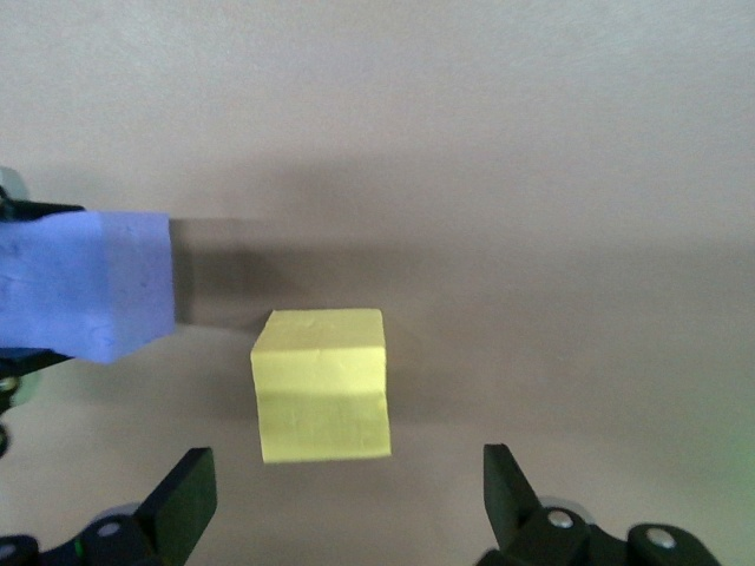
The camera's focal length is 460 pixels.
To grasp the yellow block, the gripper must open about fifty-four millimetres.
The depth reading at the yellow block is one hundred eighty-nine millimetres.
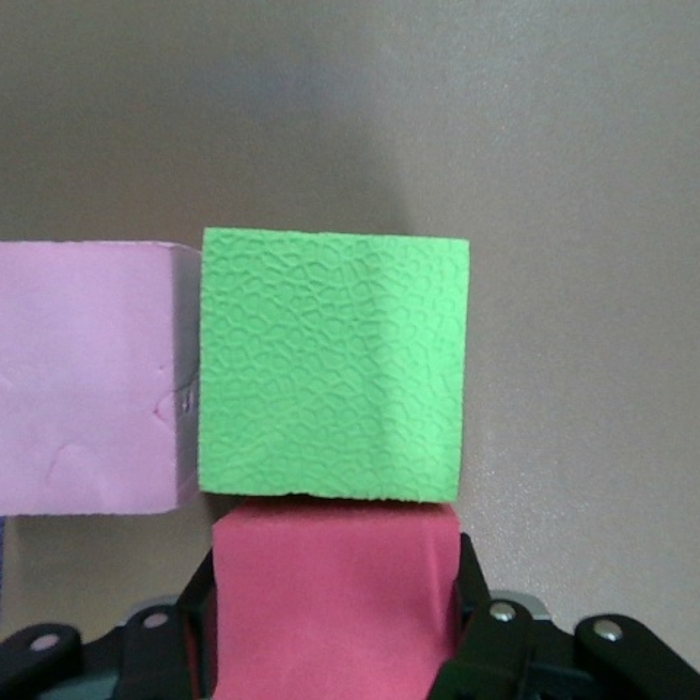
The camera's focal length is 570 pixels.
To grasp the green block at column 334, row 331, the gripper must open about sixty millimetres.
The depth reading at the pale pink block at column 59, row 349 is one hundred twenty-eight millimetres.
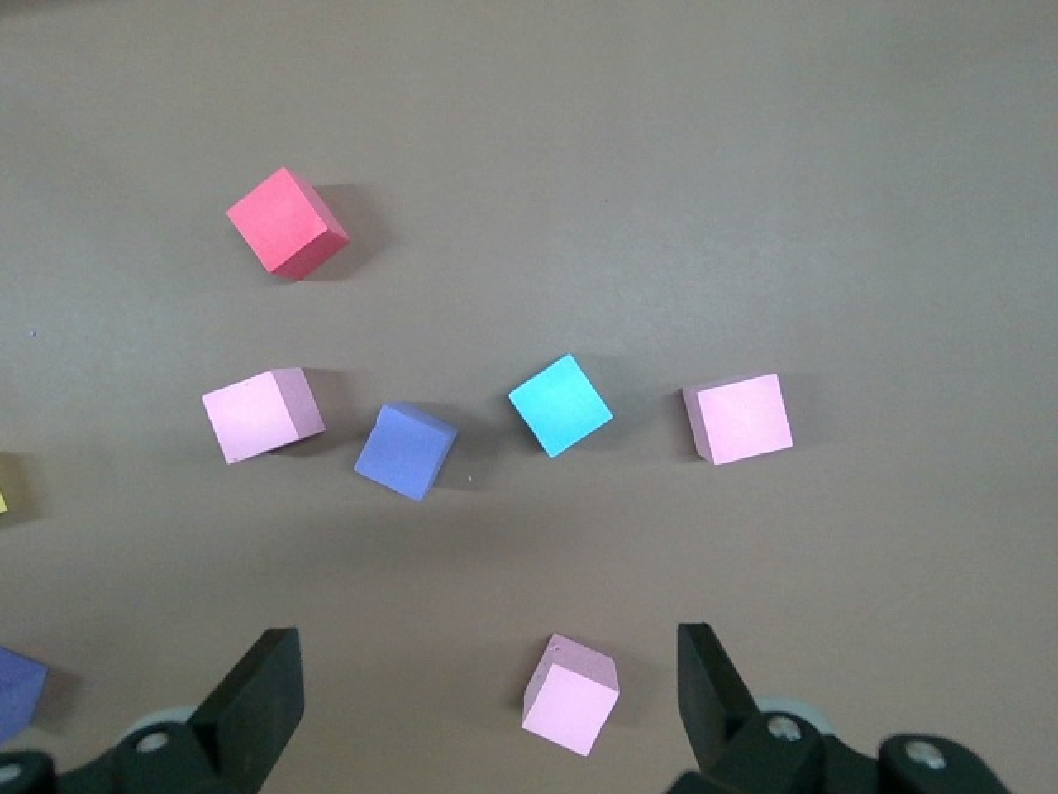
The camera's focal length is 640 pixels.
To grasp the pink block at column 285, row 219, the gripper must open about sixty-five millimetres.
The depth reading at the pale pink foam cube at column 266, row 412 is five hundred five millimetres.
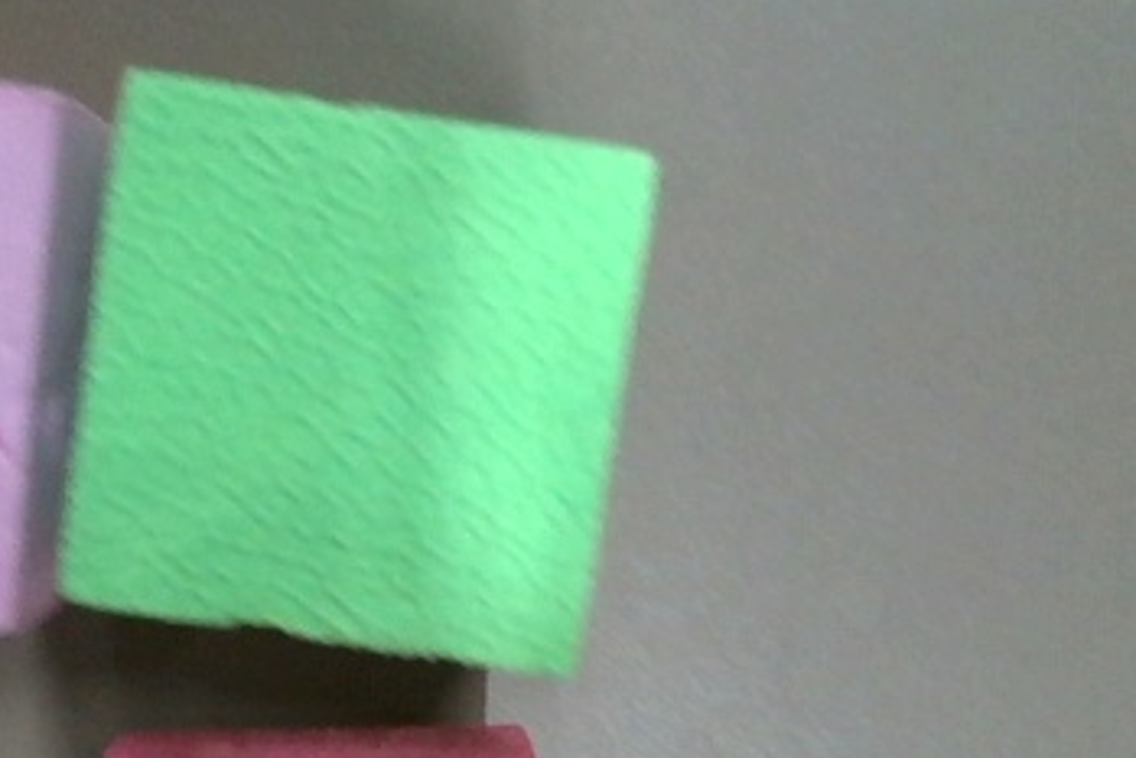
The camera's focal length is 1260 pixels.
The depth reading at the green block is one hundred forty-four millimetres.
